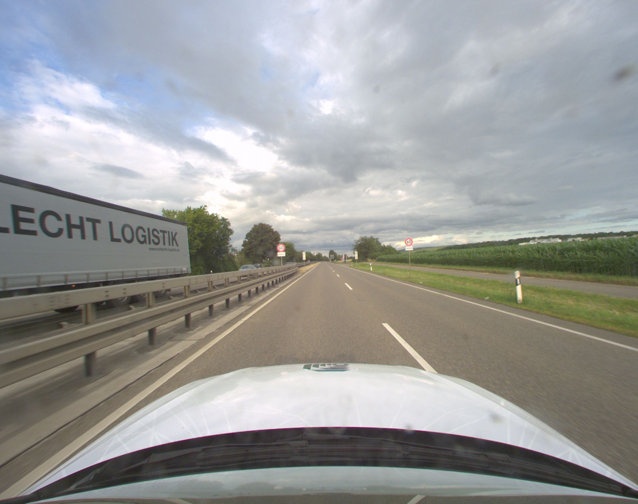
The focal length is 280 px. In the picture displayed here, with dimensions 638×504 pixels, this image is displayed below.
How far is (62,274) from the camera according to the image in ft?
27.8

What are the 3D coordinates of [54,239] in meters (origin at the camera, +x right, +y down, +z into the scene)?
(-7.79, -0.36, 8.31)

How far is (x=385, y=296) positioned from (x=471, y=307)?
3.52m

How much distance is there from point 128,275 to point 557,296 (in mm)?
17133

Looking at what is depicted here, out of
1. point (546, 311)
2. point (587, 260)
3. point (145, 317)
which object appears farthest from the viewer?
point (587, 260)

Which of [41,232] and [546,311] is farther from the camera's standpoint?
[41,232]

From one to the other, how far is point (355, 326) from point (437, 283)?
11.8 metres

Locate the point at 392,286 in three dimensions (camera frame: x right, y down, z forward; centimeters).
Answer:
(410, 190, 1538)

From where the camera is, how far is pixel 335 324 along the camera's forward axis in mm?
6529

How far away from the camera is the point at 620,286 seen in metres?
12.1

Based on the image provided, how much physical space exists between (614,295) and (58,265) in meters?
18.7

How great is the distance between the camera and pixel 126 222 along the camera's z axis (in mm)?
11606

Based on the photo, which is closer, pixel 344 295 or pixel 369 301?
pixel 369 301

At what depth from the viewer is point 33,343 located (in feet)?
8.70

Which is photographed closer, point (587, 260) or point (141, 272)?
point (141, 272)

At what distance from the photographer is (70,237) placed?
8.83 meters

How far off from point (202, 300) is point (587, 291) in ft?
46.3

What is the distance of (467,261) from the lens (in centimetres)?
2855

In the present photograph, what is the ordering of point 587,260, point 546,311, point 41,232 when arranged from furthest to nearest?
point 587,260
point 41,232
point 546,311

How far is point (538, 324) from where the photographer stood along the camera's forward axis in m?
6.04

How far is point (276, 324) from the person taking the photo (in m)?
6.68

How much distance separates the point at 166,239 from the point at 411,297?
12140 millimetres

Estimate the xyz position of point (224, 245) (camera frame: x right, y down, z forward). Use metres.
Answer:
(-16.20, -1.09, 47.90)
